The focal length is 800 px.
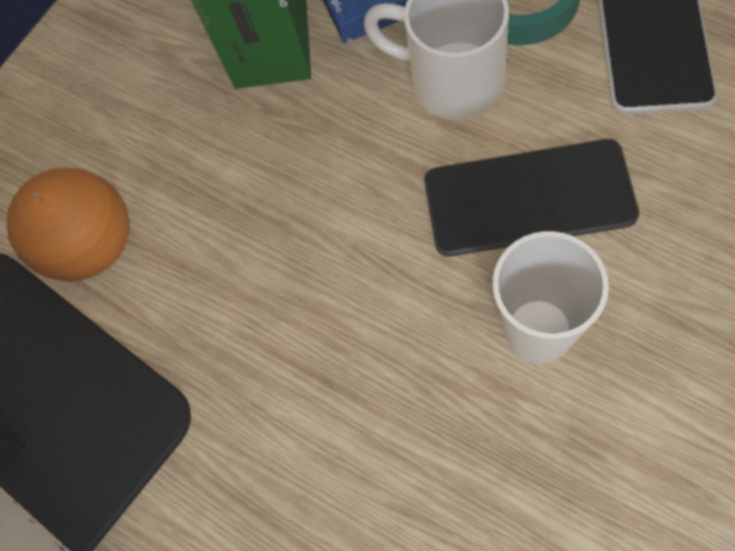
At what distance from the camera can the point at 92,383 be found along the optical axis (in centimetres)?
56.0

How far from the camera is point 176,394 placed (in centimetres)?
54.9

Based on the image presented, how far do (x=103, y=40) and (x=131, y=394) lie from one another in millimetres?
312

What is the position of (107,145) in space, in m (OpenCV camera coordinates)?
(-0.205, -0.103, 0.642)

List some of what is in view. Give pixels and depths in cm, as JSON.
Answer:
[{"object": "mug", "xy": [450, 27], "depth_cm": 61.2}, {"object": "phone", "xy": [530, 196], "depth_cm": 57.0}, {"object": "monitor", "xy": [17, 417], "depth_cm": 55.7}]

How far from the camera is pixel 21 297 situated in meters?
0.59

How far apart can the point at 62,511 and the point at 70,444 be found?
4.4 centimetres

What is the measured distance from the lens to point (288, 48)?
0.60 metres

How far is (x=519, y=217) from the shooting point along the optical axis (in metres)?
0.56

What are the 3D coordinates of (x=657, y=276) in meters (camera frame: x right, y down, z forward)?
(0.202, 0.000, 0.544)

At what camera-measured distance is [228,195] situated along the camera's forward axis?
2.005ft

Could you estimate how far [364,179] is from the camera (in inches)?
23.67

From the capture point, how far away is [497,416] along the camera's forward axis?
1.720ft

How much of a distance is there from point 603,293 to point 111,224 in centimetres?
33.2
